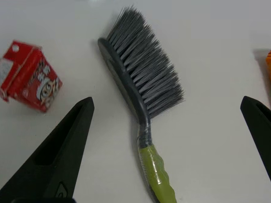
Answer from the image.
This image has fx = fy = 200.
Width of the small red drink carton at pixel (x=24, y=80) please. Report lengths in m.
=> 0.052 metres
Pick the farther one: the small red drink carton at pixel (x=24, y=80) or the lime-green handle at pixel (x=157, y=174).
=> the lime-green handle
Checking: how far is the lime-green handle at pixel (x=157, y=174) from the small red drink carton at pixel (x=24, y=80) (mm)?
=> 180 millimetres
